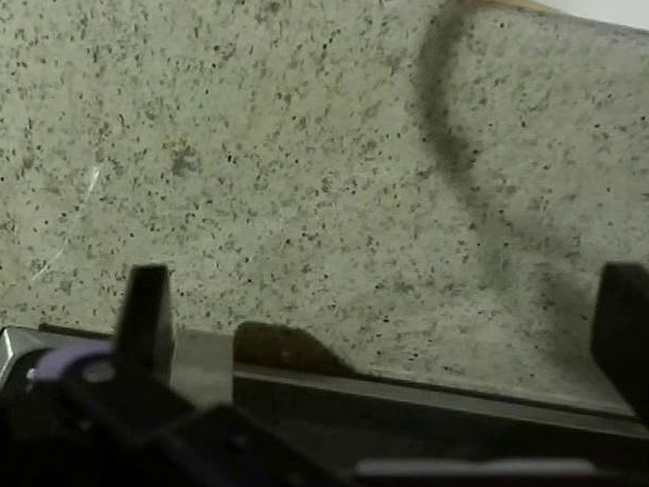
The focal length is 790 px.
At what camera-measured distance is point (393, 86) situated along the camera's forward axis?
1.433 ft

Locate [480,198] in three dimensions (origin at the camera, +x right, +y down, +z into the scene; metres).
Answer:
(0.089, -0.026, 0.471)

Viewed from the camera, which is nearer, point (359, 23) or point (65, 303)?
point (359, 23)

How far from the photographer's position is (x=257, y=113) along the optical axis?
0.432 metres

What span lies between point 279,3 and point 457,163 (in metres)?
0.137

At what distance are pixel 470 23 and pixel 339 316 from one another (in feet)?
0.615

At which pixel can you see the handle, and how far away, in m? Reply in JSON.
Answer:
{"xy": [203, 365], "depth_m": 0.382}

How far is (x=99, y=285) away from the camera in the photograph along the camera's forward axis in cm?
46.3

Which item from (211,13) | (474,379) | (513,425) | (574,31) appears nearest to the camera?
(211,13)

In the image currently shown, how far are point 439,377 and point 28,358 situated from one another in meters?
0.256

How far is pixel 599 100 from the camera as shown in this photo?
45.7cm

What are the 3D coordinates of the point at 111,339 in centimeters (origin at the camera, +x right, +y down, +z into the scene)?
(-13.2, 5.9, 47.6)

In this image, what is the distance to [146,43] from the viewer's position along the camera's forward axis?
41.0 cm

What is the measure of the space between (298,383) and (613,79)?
0.802 ft

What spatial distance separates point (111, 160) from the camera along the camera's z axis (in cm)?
43.3

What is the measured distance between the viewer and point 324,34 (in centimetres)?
42.0

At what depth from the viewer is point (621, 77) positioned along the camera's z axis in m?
0.453

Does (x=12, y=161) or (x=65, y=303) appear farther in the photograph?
(x=65, y=303)
